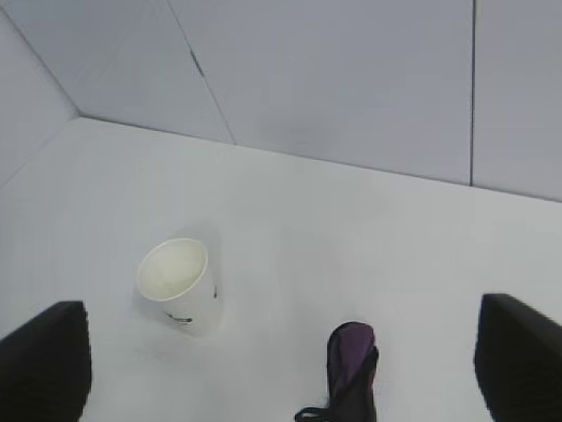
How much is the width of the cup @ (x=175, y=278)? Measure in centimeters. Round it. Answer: 8 centimeters
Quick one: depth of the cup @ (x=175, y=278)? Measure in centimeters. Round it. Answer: 66 centimeters
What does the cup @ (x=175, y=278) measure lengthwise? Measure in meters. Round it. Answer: 0.12 meters
